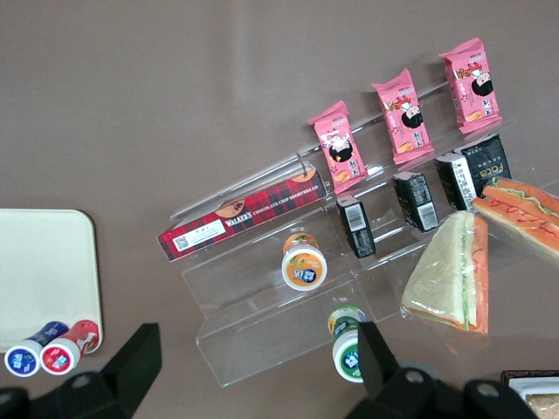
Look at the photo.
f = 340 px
(1) What is the forward (approach-axis) distance from the jaw tips to the long red plaid biscuit box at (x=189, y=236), in cm? A rough figure will do. Spell it out.
Solution: Thirty-one centimetres
(2) How far is the sandwich at (x=447, y=288) from my fingertips, in cm? A rough figure will do. Spell it out.
Solution: Twenty-six centimetres
(3) For alignment with the long red plaid biscuit box, what lateral step should the arm take, in cm? A rough figure will do. Spell it out.
Solution: Left twelve centimetres
